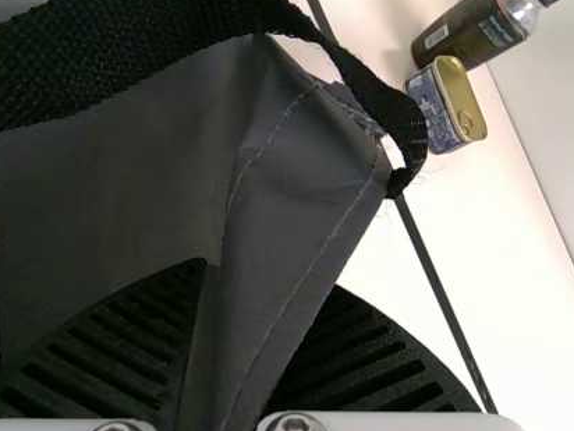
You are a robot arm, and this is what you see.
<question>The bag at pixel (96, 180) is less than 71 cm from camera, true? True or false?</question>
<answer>True.</answer>
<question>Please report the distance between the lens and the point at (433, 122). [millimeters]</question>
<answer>The camera is 584 mm from the point at (433, 122).</answer>
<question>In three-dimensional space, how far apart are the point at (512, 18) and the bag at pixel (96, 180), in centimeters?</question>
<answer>It's about 45.7 cm.</answer>
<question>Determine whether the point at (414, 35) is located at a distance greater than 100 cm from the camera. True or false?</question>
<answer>False.</answer>
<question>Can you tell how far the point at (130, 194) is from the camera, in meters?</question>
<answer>About 0.321 m from the camera.</answer>
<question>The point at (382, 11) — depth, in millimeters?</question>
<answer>That's 635 mm.</answer>
